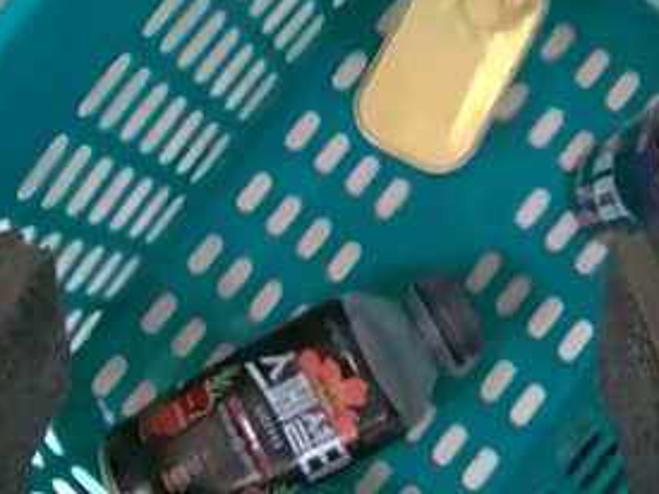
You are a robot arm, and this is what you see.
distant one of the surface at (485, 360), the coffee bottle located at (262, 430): The surface at (485, 360)
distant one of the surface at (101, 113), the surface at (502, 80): The surface at (502, 80)
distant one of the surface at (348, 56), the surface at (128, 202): The surface at (348, 56)
